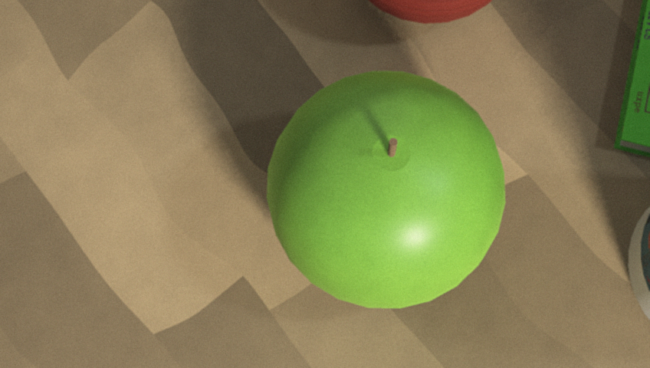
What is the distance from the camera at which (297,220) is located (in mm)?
291

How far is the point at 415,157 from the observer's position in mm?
281

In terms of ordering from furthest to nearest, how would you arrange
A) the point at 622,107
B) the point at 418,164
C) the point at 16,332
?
the point at 622,107, the point at 16,332, the point at 418,164

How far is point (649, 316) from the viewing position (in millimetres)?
338

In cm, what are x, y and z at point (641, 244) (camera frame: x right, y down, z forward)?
(11.5, 2.2, 33.3)

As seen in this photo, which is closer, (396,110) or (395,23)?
(396,110)

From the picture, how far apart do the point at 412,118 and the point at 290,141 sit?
41mm

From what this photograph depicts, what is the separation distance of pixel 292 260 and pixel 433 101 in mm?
71

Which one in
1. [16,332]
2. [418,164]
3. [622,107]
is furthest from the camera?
[622,107]

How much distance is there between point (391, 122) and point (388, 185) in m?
0.021

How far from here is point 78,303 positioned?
34.4 cm

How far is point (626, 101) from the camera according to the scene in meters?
0.365

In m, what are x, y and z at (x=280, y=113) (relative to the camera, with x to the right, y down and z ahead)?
(-0.018, -0.028, 0.366)

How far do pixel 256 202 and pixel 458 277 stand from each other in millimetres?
93

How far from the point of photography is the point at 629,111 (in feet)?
1.161

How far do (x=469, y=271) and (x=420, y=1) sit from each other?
102 millimetres

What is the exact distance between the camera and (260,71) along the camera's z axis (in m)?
0.372

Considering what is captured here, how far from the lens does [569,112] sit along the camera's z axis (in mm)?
365

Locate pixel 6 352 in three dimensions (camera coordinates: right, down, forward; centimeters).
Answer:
(-11.8, 6.2, 33.9)

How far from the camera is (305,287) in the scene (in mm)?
345

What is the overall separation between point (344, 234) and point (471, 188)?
4.2 cm

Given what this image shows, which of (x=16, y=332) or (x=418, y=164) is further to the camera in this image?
(x=16, y=332)
